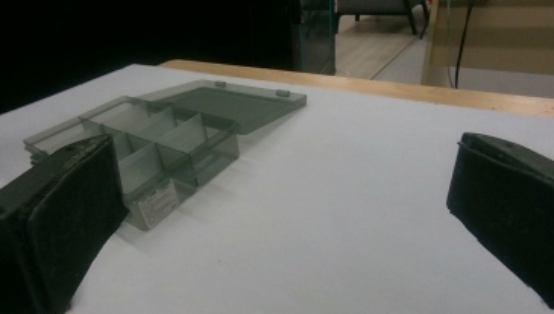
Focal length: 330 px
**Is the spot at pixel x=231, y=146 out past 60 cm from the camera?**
No

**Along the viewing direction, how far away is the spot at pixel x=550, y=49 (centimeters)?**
120.2 cm

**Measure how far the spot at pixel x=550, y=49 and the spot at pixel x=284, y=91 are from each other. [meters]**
1.247 m

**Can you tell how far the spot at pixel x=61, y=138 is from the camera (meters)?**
0.361 m

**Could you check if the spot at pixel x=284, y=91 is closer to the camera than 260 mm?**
No

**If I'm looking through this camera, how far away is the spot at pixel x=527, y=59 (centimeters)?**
125.6 cm

